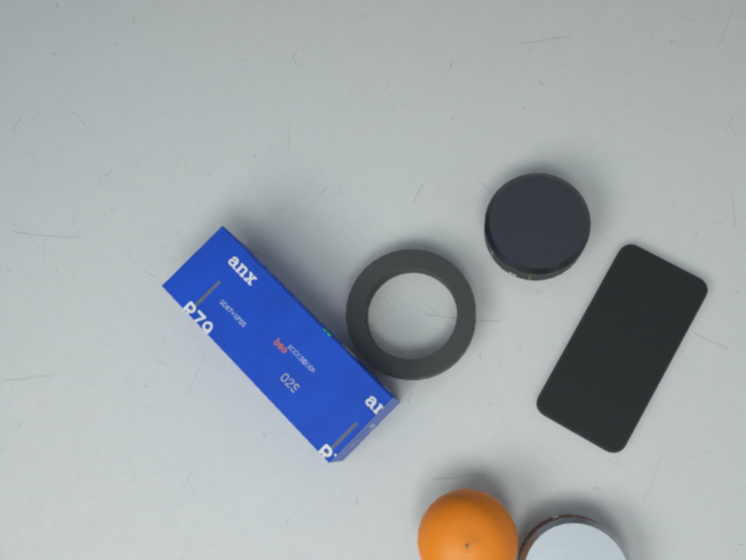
To grasp the roll of tape @ (392, 270), the gripper must open about 10.6 cm.
To grasp the phone @ (622, 348), the gripper must open about 7.7 cm.
To grasp the can @ (536, 226), the gripper must open about 8.4 cm.
Tip to tip, the phone @ (622, 348) measures about 15.9 cm.
